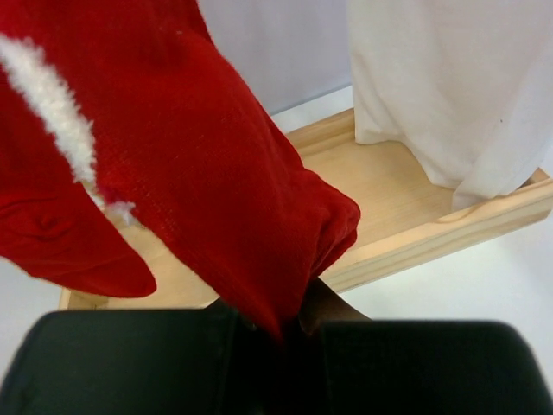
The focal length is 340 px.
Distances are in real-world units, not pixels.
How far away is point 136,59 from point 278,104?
1.936 feet

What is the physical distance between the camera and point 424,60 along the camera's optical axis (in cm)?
34.2

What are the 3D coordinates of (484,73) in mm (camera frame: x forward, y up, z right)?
(290, 116, 177)

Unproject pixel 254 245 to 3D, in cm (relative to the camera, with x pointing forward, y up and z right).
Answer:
(7.9, -0.9, -0.6)

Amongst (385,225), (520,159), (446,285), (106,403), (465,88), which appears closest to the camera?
(106,403)

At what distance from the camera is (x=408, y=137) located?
1.407 feet

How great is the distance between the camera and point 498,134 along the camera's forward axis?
10.65 inches

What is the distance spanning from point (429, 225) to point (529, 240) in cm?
11.5

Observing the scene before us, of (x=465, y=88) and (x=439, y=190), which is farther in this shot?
(x=439, y=190)

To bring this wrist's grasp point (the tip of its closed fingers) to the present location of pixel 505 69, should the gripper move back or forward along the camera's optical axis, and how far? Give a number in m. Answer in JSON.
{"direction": "forward", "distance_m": 0.113}

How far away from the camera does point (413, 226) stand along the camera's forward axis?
0.396m

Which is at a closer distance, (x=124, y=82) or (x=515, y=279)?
(x=124, y=82)

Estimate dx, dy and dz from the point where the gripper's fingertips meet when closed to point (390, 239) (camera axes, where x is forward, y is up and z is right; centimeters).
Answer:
(19.1, -1.3, 10.9)

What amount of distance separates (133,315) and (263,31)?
582 millimetres

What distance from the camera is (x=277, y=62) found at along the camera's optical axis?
1.901 feet

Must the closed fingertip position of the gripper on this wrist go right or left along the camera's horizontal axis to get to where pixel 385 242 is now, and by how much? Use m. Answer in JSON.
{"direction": "right", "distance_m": 0.104}

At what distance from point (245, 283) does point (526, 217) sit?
0.380 meters

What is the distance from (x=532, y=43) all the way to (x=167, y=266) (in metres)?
0.447

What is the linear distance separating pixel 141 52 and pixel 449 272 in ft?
1.203

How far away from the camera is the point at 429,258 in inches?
14.36

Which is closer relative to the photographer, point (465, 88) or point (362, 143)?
point (465, 88)

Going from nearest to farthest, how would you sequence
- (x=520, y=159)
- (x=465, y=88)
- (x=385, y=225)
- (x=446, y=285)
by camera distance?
(x=520, y=159), (x=465, y=88), (x=446, y=285), (x=385, y=225)

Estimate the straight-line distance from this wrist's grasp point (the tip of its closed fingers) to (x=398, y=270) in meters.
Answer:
0.257

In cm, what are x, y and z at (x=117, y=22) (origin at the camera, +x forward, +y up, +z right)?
(6.8, 3.8, -3.3)

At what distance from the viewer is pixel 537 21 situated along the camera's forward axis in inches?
8.73

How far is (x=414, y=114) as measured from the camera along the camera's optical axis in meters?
0.396

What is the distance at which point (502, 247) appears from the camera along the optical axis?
0.355m
